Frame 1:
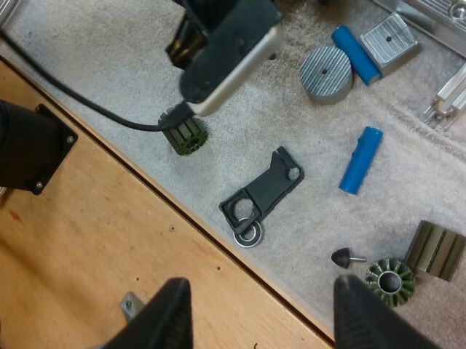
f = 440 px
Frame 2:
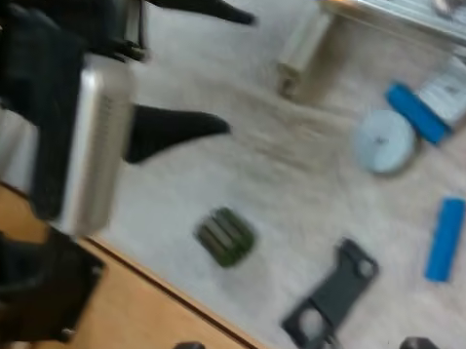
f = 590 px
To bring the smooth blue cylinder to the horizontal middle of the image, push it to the left.
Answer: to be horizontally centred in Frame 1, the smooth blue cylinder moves left.
